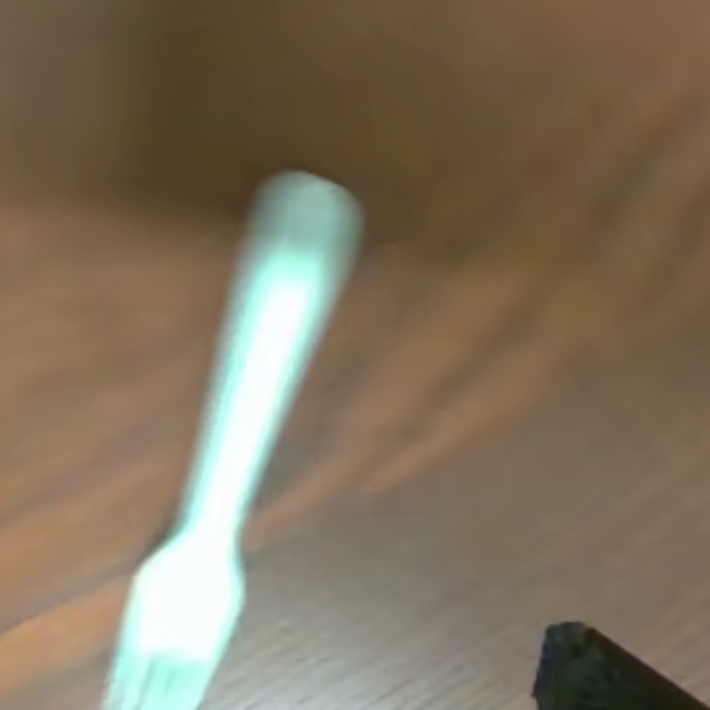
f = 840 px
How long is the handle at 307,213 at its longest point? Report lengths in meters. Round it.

0.11 meters

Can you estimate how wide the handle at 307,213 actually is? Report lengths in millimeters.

25 millimeters

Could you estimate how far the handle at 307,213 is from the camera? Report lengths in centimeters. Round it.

24 centimeters

